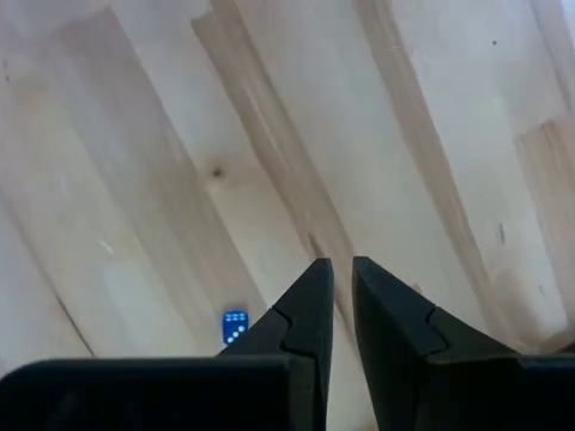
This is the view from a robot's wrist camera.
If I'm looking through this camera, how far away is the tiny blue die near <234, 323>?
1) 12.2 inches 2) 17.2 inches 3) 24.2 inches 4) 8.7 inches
4)
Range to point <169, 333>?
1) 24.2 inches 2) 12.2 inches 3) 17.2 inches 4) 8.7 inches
4)
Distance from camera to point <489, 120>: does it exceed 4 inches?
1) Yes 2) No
1)
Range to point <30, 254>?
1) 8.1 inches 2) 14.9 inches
1)
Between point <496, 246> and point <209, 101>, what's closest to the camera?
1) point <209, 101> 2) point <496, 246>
1)
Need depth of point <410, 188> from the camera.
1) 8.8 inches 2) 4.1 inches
1)
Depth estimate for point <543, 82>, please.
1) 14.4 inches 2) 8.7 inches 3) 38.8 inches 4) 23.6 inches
2)
